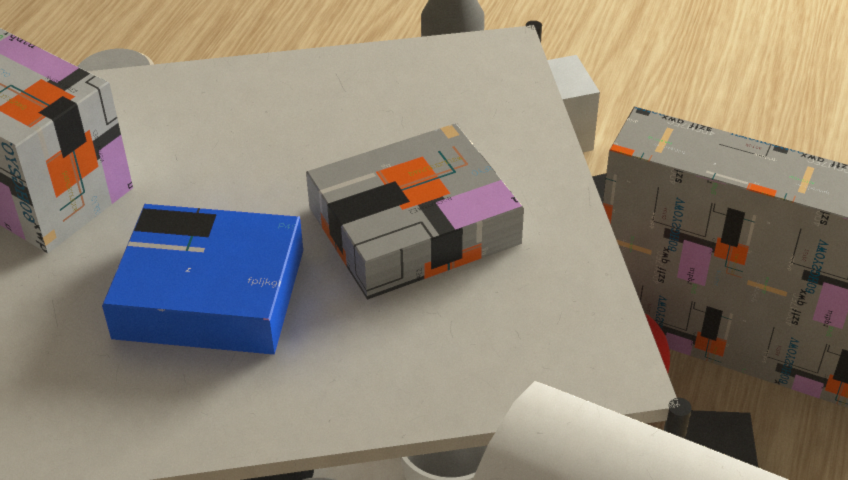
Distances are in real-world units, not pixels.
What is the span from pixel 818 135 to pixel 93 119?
792 mm

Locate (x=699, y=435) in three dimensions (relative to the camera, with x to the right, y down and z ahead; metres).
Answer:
(0.202, 0.143, 0.944)

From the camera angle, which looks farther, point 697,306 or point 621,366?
point 697,306

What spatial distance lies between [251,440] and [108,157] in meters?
0.187

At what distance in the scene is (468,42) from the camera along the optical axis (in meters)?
0.806

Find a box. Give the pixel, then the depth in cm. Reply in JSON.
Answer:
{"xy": [414, 209], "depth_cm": 65.7}

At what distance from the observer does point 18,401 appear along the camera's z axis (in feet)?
1.990

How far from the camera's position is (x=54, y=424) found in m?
0.597

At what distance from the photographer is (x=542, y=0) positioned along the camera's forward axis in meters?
1.399

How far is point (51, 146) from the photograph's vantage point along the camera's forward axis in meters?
0.644

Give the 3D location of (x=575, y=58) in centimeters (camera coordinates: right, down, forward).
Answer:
(14.2, -17.0, 120.8)

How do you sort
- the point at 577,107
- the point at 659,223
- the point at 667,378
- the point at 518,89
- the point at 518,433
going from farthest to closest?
the point at 577,107
the point at 659,223
the point at 518,89
the point at 667,378
the point at 518,433

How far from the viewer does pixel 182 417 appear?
59.9 centimetres

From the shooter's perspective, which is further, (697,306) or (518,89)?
(697,306)

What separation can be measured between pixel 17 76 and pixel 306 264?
0.177m

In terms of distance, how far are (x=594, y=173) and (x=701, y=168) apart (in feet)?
0.927

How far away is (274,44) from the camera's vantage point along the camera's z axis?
4.416 ft

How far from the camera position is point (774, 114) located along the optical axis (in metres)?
1.256
